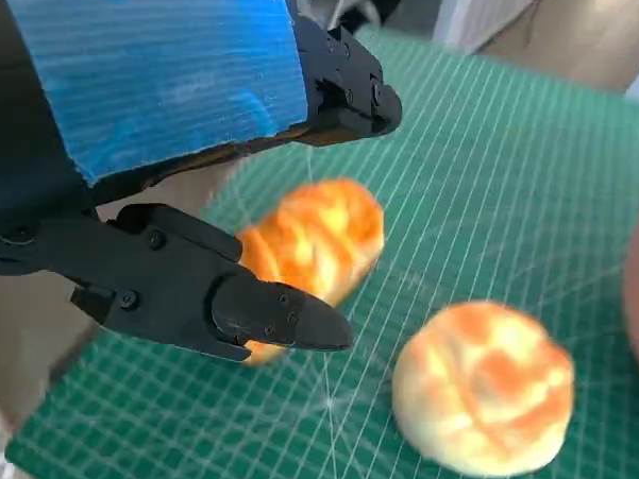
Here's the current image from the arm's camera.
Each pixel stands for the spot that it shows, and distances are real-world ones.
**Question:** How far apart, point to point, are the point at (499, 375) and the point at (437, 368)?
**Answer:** 2.5 centimetres

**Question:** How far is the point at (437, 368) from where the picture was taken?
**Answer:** 17.8 centimetres

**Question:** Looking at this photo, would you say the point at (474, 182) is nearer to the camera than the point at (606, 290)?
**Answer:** nope

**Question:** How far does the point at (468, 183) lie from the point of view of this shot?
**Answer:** 30.0 centimetres

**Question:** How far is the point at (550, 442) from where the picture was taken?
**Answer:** 16.6 centimetres

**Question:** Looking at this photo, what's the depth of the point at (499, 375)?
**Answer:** 17.0 centimetres

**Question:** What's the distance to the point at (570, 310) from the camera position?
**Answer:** 24.2 centimetres

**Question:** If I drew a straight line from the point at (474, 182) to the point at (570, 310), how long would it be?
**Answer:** 10.8 centimetres

